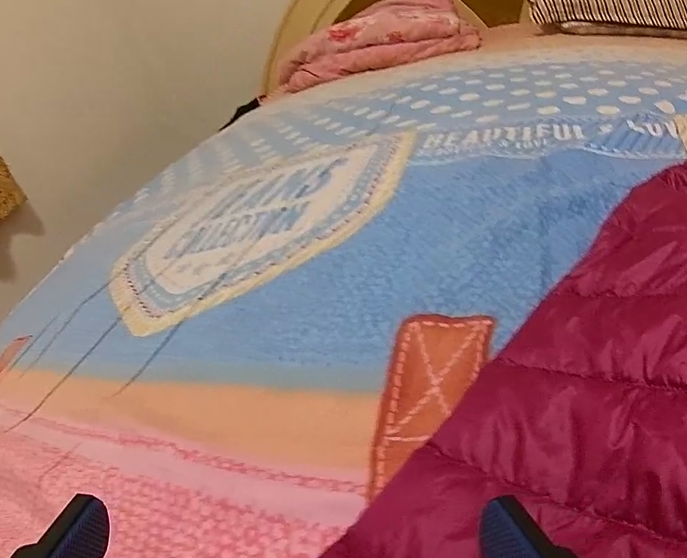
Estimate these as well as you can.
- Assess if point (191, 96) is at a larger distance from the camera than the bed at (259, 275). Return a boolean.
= True
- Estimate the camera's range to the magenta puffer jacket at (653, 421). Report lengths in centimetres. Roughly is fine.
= 10
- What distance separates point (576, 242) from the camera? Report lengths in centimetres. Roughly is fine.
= 23
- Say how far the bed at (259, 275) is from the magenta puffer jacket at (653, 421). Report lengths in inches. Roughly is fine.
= 11
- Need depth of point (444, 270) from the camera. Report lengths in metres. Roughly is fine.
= 0.25
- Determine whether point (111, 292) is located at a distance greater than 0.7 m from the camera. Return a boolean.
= False
